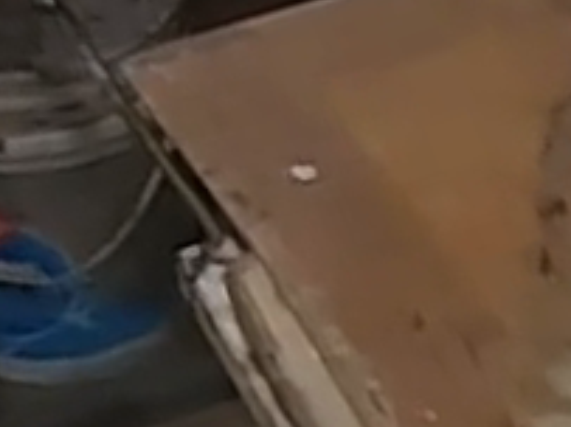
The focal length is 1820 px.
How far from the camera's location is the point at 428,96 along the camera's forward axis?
26.89 inches

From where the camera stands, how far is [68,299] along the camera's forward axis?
1610 mm

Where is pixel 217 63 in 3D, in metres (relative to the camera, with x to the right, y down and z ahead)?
(-0.026, -0.059, 0.719)

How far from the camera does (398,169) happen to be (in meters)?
0.646

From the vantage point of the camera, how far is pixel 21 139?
4.839ft

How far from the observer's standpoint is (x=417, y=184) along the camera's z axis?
638 mm

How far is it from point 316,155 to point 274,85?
52 mm

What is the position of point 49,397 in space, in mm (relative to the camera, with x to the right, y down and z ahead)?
(-205, 160, 1589)

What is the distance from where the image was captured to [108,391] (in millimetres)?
1611

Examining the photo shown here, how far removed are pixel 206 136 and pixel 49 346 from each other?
94.7 centimetres

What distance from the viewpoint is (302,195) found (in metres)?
0.642

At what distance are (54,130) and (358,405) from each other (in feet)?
3.151

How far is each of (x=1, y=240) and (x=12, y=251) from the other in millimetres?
14

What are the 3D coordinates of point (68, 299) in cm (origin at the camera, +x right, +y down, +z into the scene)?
(-19.0, 7.5, 161.0)

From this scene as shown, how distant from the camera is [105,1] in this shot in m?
1.656

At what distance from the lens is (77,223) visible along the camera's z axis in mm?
1618

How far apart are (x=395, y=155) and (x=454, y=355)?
0.358 ft
